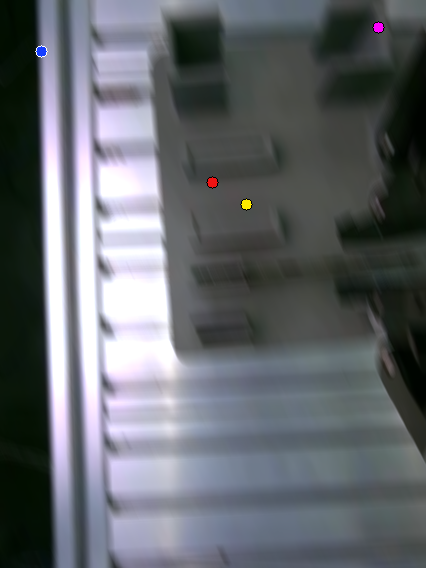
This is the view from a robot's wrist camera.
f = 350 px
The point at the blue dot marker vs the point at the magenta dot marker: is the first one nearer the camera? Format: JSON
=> {"answer": false}
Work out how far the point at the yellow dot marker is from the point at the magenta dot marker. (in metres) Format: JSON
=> {"answer_m": 0.123}
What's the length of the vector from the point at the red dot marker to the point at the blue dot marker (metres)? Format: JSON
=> {"answer_m": 0.149}
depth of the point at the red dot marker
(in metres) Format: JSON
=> {"answer_m": 0.230}
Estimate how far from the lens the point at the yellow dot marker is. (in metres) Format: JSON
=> {"answer_m": 0.230}
